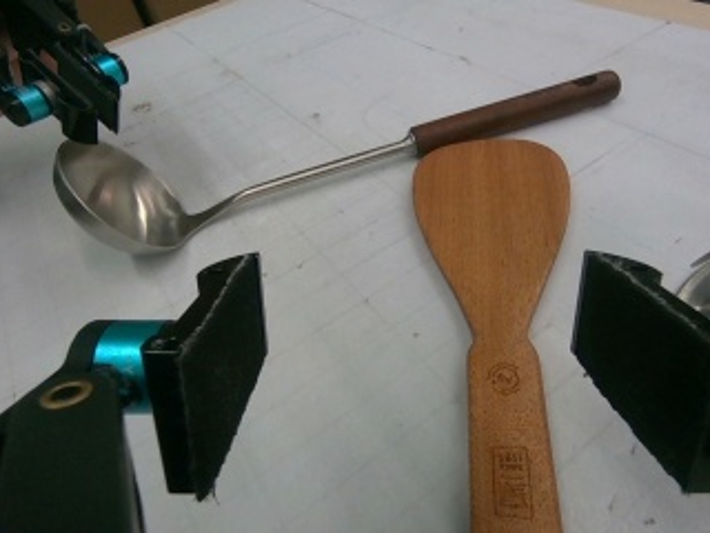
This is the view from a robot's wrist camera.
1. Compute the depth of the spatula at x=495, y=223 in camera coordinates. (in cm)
21.7cm.
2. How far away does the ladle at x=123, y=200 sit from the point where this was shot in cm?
24.8cm.
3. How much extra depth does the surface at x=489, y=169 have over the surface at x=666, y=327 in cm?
17.0cm.
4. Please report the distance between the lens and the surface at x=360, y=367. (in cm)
18.6cm.
